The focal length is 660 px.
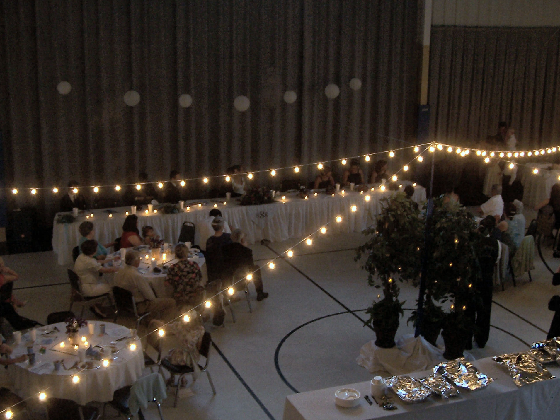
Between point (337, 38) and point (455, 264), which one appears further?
point (337, 38)

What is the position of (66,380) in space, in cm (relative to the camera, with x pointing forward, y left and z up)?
(529, 172, -137)

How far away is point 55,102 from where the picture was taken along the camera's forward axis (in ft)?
35.9

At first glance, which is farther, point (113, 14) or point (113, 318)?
point (113, 14)

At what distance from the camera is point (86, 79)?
36.2ft

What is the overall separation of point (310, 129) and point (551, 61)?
5.71 m

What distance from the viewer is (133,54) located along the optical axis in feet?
36.9

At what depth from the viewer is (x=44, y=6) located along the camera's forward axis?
1060 cm

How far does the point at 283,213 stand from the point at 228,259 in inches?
110

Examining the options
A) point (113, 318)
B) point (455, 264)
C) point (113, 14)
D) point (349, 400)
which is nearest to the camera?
point (349, 400)

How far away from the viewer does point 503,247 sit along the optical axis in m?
8.40

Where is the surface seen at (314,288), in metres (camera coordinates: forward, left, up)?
(8.72, -0.45, -1.03)

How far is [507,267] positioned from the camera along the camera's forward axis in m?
8.61

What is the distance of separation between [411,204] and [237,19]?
6963 mm

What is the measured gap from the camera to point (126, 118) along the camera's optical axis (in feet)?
37.7

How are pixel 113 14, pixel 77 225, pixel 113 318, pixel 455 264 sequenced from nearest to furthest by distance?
pixel 455 264 < pixel 113 318 < pixel 77 225 < pixel 113 14

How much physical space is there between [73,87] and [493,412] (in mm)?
8595

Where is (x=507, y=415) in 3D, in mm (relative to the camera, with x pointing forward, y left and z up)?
(5166, -1776, -1610)

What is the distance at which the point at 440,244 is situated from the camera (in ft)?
19.9

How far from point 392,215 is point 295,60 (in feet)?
23.0

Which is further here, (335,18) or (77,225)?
(335,18)

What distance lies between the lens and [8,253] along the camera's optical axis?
10.1 meters

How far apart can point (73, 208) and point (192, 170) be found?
2991mm
